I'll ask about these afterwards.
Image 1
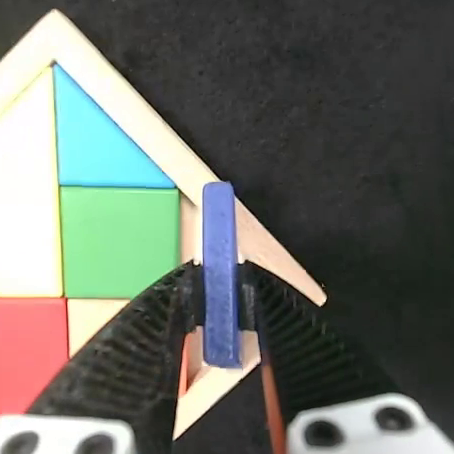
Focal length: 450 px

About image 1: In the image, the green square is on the left.
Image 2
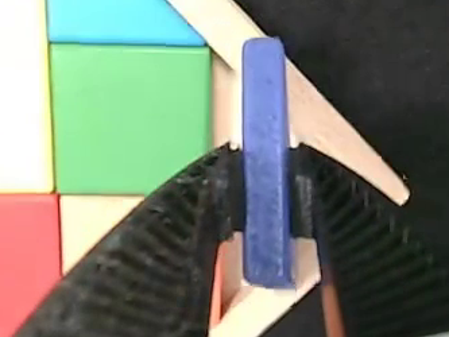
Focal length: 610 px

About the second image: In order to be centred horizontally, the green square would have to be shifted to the right.
